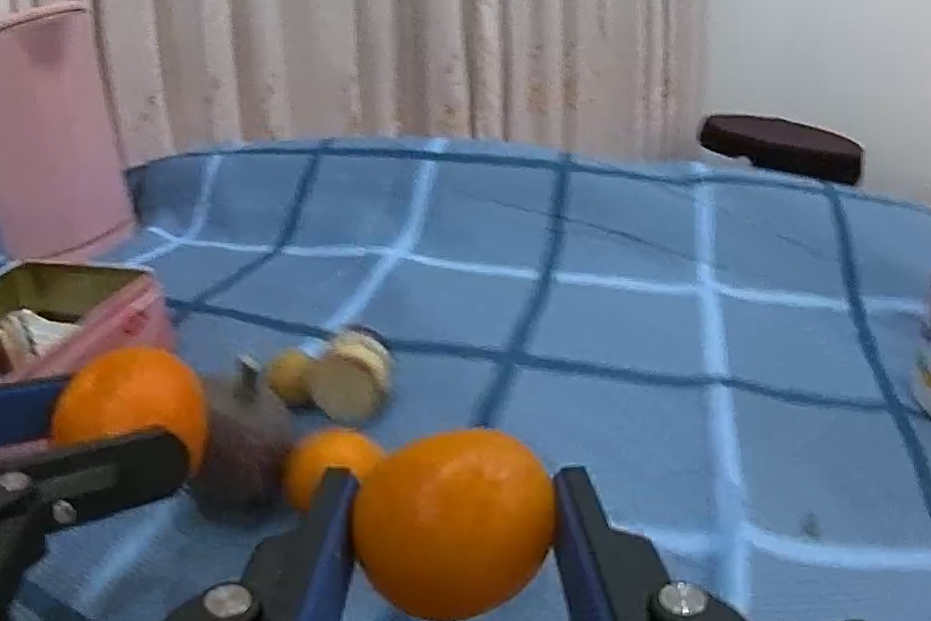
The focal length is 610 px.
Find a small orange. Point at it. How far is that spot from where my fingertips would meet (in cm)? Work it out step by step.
Where the fingertips would meet: pixel (455, 500), depth: about 12.9 cm
Small orange: pixel (455, 523), depth: about 10.1 cm
Ahead = object depth - fingertip depth = 10.1 - 12.9 = -2.8 cm
Right of the fingertips: about 0.0 cm
Down from the fingertips: about -0.4 cm
Total distance = sqrt(ahead^2 + right^2 + down^2) = sqrt((-2.8)^2 + 0.0^2 + (-0.4)^2) = 2.8 cm
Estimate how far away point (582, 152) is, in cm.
199.8
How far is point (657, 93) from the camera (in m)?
2.136
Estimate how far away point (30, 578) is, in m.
0.180
